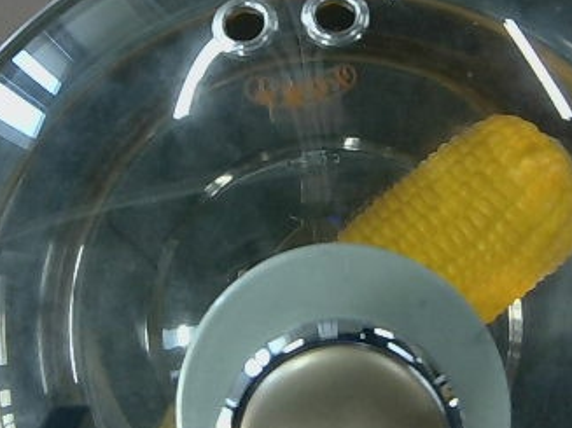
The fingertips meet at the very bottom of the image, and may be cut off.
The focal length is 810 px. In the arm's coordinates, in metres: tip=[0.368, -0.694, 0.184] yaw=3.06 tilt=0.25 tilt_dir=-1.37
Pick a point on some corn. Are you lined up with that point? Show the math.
Corn: pixel (497, 207)
Where the gripper would land: (334, 417)
Error right in the picture ≈ 0.050 m
Error up in the picture ≈ 0.043 m
Picture right, in the arm's axes = (cos(yaw), sin(yaw)) = (cos(3.06), sin(3.06)) = (-0.997, 0.082)
Picture up, in the arm's axes = (-sin(yaw), cos(yaw)) = (-0.082, -0.997)
Move = error right × picture right + error up × picture up = 0.050 × (-0.997, 0.082) + 0.043 × (-0.082, -0.997) = (-0.053, -0.039) m
Target = tip + move = (0.368, -0.694) + (-0.053, -0.039) = (0.315, -0.733) m
Length of the move = √((-0.053)² + (-0.039)²) = 0.066 m
Lined up (within 0.02 m)? 0.066 ≥ 0.02, so no
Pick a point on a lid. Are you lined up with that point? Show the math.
Lid: pixel (11, 259)
Where the gripper would land: (334, 417)
Error right in the picture ≈ -0.095 m
Error up in the picture ≈ 0.030 m
Picture right, in the arm's axes = (cos(yaw), sin(yaw)) = (cos(3.06), sin(3.06)) = (-0.997, 0.082)
Picture up, in the arm's axes = (-sin(yaw), cos(yaw)) = (-0.082, -0.997)
Move = error right × picture right + error up × picture up = -0.095 × (-0.997, 0.082) + 0.030 × (-0.082, -0.997) = (0.092, -0.038) m
Target = tip + move = (0.368, -0.694) + (0.092, -0.038) = (0.460, -0.732) m
Length of the move = √(0.092² + (-0.038)²) = 0.100 m
Lined up (within 0.02 m)? 0.100 ≥ 0.02, so no
